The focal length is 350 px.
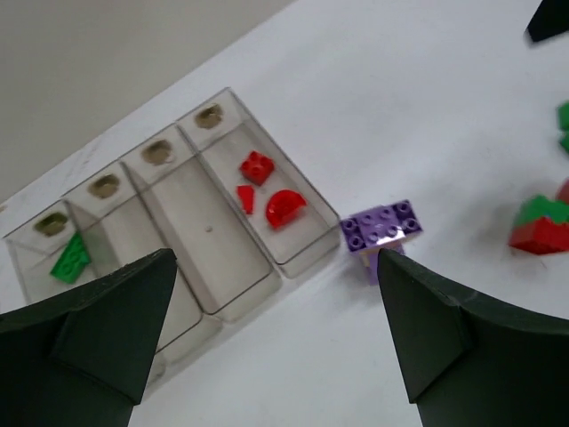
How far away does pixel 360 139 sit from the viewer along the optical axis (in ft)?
1.437

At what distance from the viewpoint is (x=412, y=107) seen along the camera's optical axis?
442 mm

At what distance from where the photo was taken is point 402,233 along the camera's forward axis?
0.930 ft

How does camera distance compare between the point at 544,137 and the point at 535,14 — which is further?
the point at 544,137

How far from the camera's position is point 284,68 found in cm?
50.7

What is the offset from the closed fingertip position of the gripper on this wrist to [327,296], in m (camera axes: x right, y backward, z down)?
(0.049, -0.220, 0.067)

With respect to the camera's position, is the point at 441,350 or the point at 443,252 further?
the point at 443,252

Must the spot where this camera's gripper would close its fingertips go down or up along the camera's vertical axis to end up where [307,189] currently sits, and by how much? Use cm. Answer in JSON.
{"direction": "up", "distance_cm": 4.8}

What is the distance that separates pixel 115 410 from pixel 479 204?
1.273 ft

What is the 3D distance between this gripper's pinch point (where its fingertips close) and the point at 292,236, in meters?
0.253

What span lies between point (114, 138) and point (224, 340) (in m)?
0.345

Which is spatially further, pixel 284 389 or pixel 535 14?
pixel 284 389

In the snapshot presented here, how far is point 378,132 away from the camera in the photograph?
0.437 metres

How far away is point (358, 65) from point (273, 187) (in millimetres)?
218

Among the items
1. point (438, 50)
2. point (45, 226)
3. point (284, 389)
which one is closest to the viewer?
point (284, 389)

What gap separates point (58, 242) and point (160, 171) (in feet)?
0.520

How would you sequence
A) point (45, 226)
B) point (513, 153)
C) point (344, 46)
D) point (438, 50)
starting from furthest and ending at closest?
point (344, 46), point (438, 50), point (45, 226), point (513, 153)

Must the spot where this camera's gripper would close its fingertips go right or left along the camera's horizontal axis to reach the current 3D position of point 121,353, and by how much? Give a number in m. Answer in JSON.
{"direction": "left", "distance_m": 0.044}

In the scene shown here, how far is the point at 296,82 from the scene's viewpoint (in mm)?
493

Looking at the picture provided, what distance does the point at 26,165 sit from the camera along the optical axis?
1.595 feet

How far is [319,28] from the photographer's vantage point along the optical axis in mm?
527

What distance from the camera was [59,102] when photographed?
0.453 m

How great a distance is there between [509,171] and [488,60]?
0.167 meters

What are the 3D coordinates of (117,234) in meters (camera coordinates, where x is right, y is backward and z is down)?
(-0.219, -0.447, 0.021)

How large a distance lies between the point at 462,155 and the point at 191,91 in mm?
388

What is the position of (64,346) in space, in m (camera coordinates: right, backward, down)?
(-0.051, -0.078, 0.029)

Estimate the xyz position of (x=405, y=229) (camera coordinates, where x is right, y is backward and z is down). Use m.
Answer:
(0.097, -0.285, 0.009)
